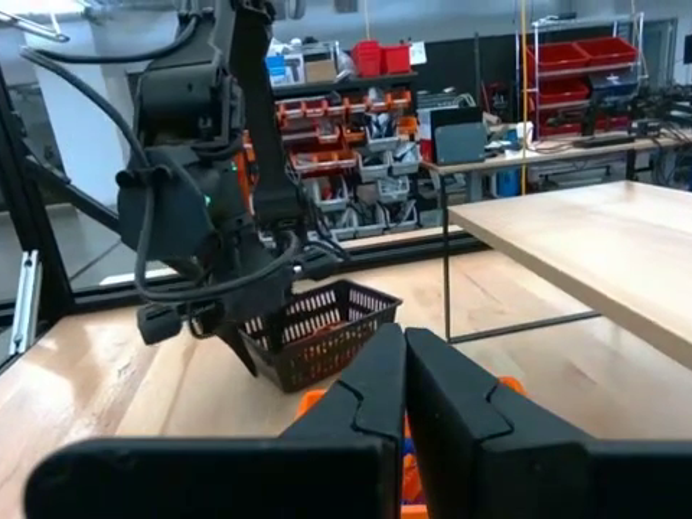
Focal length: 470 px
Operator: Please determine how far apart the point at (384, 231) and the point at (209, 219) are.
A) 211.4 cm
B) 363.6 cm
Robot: A
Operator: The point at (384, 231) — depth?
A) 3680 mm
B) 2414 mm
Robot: B
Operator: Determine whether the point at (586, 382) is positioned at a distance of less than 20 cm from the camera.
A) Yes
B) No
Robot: B
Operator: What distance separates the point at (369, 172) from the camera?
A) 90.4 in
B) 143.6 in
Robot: A
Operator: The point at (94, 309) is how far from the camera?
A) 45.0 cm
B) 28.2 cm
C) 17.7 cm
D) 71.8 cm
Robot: D
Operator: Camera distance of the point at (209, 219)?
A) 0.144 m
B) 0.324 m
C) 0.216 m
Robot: B
